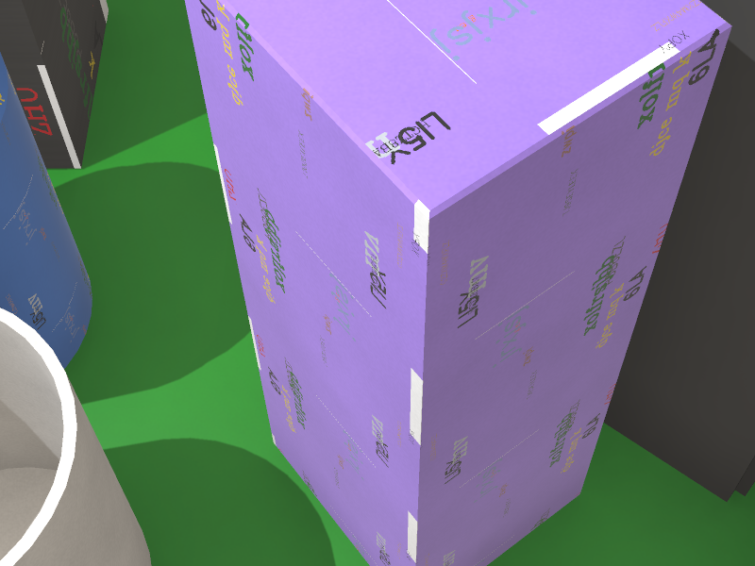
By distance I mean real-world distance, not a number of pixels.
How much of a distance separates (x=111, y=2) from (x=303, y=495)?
0.748 feet

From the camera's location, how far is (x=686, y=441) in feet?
1.206

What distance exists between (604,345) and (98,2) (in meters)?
0.276

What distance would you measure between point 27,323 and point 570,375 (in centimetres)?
17.0

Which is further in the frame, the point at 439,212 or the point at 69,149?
the point at 69,149

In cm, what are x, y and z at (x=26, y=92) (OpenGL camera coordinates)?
(-11.8, 6.4, -41.4)

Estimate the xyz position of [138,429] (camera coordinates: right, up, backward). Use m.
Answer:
(-0.077, -0.047, -0.393)

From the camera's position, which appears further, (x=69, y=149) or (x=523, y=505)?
(x=69, y=149)

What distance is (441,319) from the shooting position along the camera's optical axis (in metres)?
0.216

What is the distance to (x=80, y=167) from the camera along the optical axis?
0.448m

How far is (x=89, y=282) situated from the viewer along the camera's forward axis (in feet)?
1.354

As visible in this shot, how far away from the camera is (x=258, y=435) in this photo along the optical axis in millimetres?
392

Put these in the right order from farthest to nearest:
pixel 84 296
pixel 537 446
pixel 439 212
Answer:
pixel 84 296 > pixel 537 446 > pixel 439 212

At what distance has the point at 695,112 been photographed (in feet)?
0.732

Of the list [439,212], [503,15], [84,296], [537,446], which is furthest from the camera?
[84,296]

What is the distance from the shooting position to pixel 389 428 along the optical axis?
0.880 feet

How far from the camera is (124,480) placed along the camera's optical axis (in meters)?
0.384

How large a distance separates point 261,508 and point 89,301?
9.2cm

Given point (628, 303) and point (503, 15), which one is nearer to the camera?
point (503, 15)

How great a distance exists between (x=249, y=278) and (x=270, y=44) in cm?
10.3

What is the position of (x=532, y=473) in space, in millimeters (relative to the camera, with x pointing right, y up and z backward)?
(41, -50, -327)

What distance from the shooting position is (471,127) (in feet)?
0.639

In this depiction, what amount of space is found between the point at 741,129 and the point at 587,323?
0.052 metres
